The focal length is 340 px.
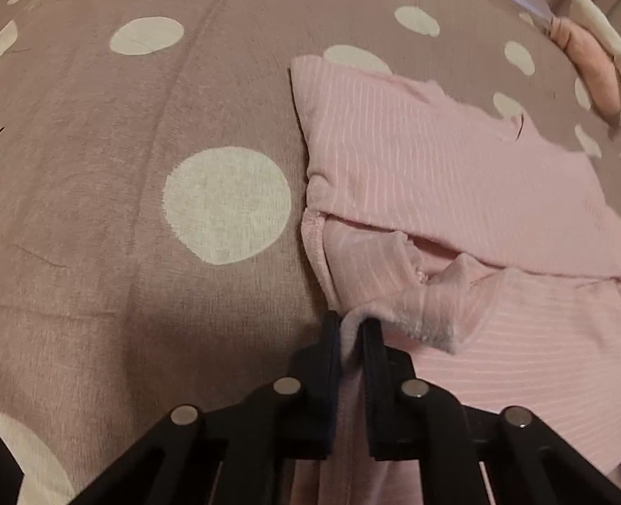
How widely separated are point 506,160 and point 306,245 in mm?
202

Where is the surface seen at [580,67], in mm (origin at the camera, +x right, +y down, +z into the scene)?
(513, -362, 412)

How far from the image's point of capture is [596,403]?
14.0cm

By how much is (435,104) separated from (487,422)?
265 millimetres

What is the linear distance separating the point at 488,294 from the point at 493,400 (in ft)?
0.192

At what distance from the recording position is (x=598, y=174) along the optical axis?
327 millimetres

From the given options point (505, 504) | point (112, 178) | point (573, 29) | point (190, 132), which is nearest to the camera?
point (505, 504)

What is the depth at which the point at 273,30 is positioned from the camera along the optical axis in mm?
257

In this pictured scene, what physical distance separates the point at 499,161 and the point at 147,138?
262 millimetres

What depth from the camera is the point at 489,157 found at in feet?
0.775

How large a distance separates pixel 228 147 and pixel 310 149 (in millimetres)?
48

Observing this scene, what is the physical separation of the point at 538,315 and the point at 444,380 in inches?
3.41

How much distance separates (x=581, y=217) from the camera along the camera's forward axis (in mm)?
233

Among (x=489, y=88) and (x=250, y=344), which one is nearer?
(x=250, y=344)

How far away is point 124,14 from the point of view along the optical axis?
8.79 inches

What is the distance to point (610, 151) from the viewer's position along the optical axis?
1.294ft

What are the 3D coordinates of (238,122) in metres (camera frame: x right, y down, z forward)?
(-0.046, -0.080, 0.193)

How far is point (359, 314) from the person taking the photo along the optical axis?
0.116 m

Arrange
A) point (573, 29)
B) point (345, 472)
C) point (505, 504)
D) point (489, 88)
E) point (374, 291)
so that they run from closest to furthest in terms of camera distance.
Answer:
1. point (505, 504)
2. point (345, 472)
3. point (374, 291)
4. point (489, 88)
5. point (573, 29)

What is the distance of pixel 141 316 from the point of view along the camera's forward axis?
128 mm

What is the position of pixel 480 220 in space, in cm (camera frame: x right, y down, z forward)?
(10.8, -2.0, 19.3)

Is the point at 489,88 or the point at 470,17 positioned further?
the point at 470,17

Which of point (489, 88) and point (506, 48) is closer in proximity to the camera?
point (489, 88)
